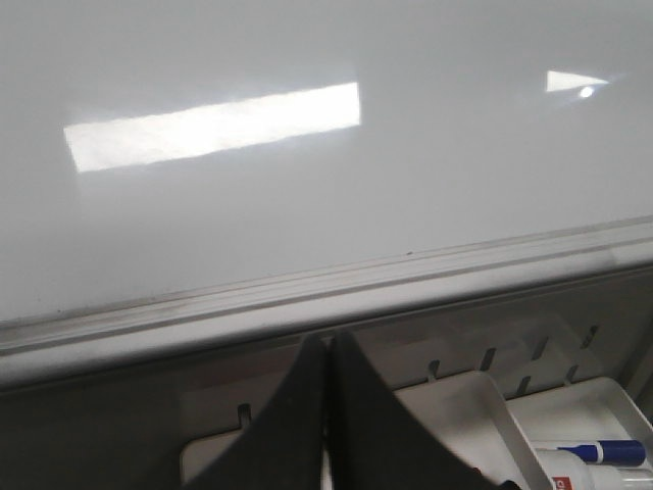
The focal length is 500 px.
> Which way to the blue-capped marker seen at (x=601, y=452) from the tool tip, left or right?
Going by the photo, right.
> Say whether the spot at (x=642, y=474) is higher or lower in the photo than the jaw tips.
In the photo, the spot at (x=642, y=474) appears lower than the jaw tips.
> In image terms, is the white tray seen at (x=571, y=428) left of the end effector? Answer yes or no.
No.
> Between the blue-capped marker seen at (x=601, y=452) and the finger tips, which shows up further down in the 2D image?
The blue-capped marker seen at (x=601, y=452) is further down in the 2D image.
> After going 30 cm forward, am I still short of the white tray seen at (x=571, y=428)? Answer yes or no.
No.
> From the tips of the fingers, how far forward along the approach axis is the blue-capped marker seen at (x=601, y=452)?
6.9 in more.
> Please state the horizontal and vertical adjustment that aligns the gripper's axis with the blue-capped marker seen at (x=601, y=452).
Move the gripper 7.6 in to the right and 7.8 in down.
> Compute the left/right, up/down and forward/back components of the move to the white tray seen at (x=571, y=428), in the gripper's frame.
The hand-frame displacement from the fingertips to the white tray seen at (x=571, y=428) is 7.2 in to the right, 7.8 in down and 7.9 in forward.
